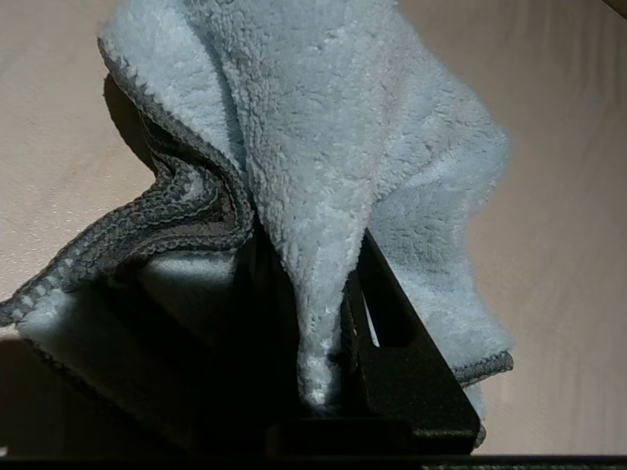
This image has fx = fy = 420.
<question>i need the depth for point x=453, y=266</question>
<answer>13.9 centimeters</answer>
<question>Let me know the depth of point x=601, y=78.</question>
<answer>22.3 centimeters</answer>
<question>If I'm looking through this camera, how far away is point x=522, y=296?</question>
<answer>16.3 centimeters</answer>
<question>Which lies at a shorter distance from the camera: point x=228, y=254 or point x=576, y=117?</question>
<answer>Point x=228, y=254</answer>
<question>point x=513, y=236 further than 7.6 centimeters from cam</question>
<answer>Yes</answer>
<question>Say the depth of point x=499, y=149.</question>
<answer>14.7 centimeters</answer>
